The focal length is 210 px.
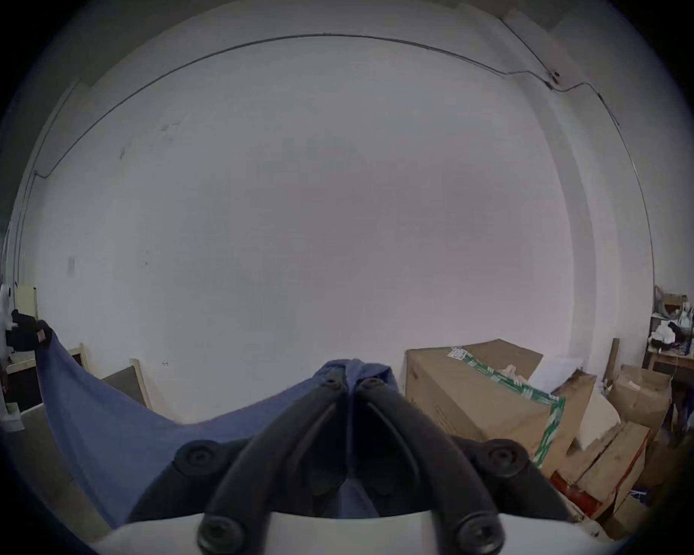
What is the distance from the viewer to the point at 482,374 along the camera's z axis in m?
0.587

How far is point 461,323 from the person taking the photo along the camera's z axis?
92.2 cm

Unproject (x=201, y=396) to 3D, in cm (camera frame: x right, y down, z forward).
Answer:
(-76.6, 61.9, 84.2)

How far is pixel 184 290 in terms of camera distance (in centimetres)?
85.0

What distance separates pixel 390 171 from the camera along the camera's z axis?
91.0cm

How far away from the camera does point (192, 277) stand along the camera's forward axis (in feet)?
2.801

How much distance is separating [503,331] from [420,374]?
0.612m

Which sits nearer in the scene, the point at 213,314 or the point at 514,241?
the point at 213,314

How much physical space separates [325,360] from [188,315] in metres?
0.699

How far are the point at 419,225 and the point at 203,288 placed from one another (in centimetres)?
103.3

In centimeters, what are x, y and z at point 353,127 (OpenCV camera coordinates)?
(2.9, -74.9, 90.3)

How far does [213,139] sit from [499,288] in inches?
68.11

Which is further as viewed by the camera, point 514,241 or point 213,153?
point 514,241

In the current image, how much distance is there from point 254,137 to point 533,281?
1.729m

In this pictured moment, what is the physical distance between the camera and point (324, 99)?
0.897 metres

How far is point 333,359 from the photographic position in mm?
891

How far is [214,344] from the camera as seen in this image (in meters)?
0.856

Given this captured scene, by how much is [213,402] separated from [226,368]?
0.814 feet

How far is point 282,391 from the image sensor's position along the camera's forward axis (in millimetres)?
872

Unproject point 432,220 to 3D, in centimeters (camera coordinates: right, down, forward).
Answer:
(39.5, -26.6, 91.8)
